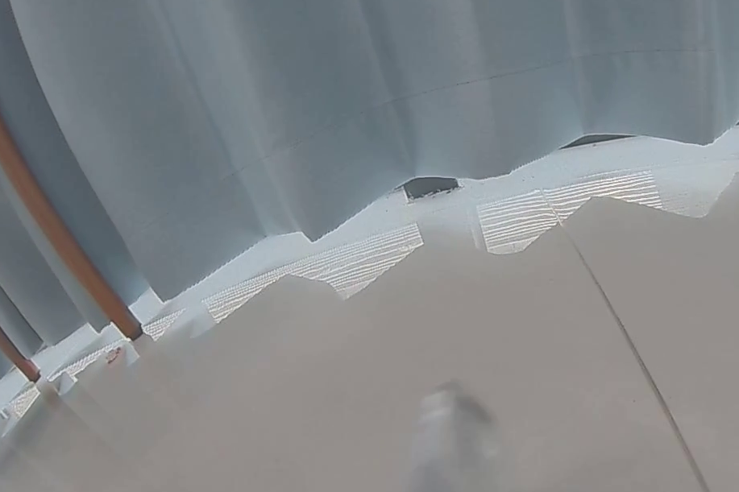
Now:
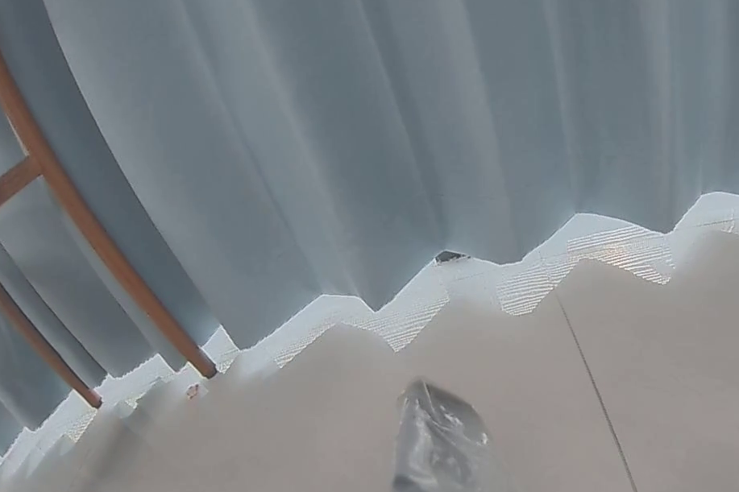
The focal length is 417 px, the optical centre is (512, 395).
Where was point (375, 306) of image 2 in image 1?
[316, 237]
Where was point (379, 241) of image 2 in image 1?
[323, 151]
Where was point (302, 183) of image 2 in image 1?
[229, 74]
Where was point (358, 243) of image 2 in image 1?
[292, 148]
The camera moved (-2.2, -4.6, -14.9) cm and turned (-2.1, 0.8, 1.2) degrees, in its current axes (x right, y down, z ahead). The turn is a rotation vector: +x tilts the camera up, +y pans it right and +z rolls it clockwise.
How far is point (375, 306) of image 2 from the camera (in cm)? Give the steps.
Same point in image 1: (316, 237)
Lens distortion: too large to triangulate
Depth by eye: about 49.1 cm
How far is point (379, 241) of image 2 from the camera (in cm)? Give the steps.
Same point in image 1: (323, 151)
Lens distortion: too large to triangulate
Depth by eye: about 46.0 cm
